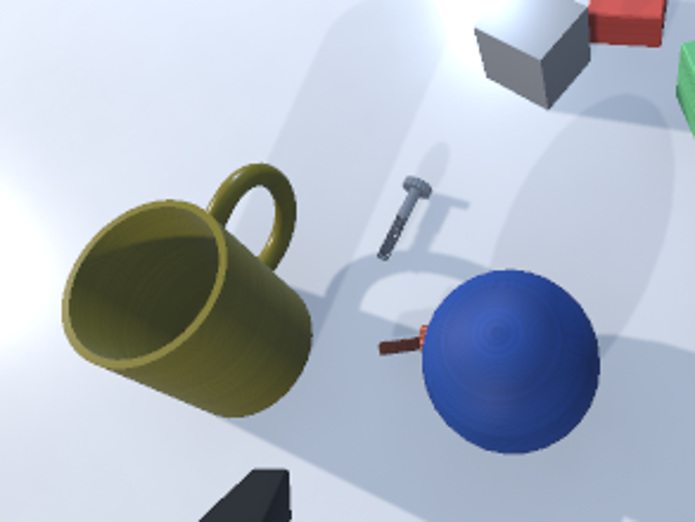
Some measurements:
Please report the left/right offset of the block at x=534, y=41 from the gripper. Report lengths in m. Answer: 0.03 m to the right.
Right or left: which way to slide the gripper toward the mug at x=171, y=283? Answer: Left.
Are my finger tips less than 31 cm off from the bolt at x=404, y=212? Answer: Yes.
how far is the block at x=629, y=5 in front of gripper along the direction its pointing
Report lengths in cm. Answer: Approximately 22 cm.
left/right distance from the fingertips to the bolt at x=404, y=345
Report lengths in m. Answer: 0.03 m to the left.
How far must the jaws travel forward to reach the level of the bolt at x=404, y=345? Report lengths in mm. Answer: Approximately 143 mm.
